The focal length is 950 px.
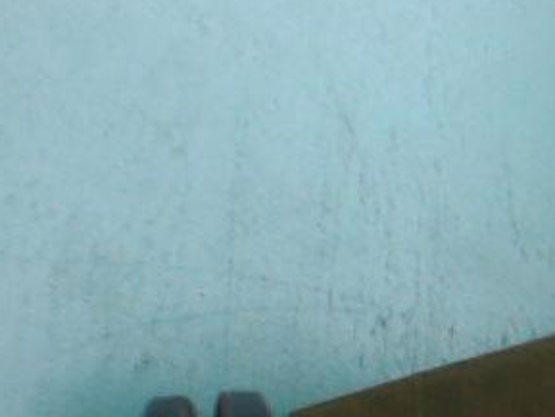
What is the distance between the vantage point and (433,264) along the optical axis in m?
0.392

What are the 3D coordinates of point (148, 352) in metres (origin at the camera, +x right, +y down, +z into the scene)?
(-0.043, 0.048, 0.316)

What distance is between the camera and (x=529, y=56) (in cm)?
46.4

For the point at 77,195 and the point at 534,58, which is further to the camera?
the point at 534,58

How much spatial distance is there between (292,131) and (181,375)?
10.8 cm

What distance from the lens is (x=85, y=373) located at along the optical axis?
1.001 ft

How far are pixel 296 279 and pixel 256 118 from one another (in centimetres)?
6.3

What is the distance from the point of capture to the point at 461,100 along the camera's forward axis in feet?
1.399

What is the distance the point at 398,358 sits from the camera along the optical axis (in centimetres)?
36.7

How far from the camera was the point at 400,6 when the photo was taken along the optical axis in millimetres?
420

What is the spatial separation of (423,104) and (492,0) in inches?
3.11

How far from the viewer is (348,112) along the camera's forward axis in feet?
1.273

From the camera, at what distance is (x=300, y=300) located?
35.0cm

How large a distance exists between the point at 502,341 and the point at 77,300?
184 millimetres

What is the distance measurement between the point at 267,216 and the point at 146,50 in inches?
2.99

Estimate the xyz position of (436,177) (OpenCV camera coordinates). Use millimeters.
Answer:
(66, -13, 406)

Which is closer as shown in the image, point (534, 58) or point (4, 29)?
point (4, 29)

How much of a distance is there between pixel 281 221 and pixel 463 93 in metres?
0.122

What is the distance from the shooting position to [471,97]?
43.1 cm

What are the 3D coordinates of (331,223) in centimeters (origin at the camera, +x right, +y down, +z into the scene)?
(2.1, 0.6, 36.8)
